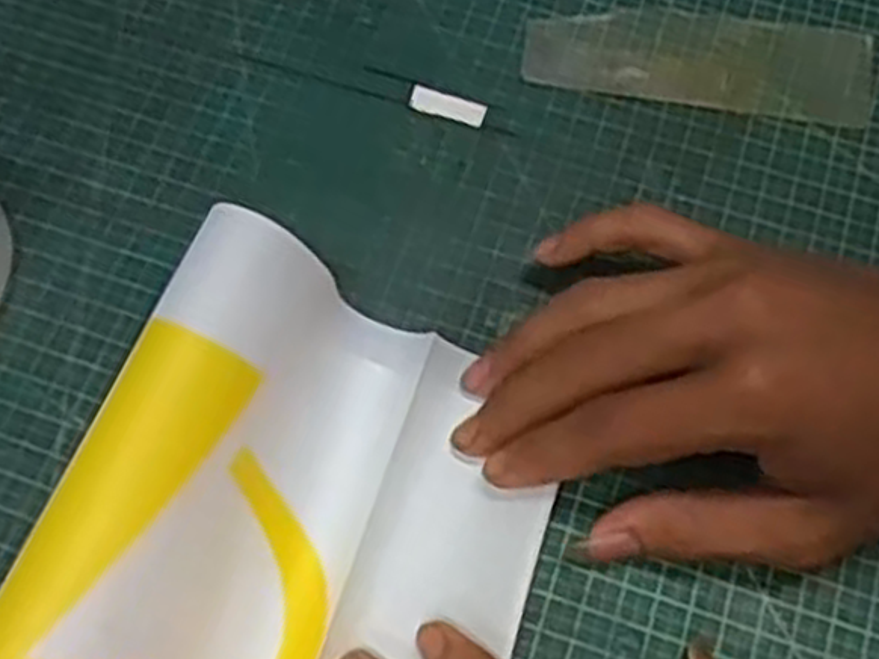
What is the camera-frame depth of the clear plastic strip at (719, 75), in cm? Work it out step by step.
Edge pixels: (525, 34), (874, 84)
Physical size across the view ≈ 12.8 cm
Size in the image = sqrt((874 - 525)^2 + (84 - 34)^2) = 353 px
Focal length ≈ 1120 px
Distance from the camera = focal length * physical size / size in the image = 1120 * 12.8 / 353 = 40.6 cm
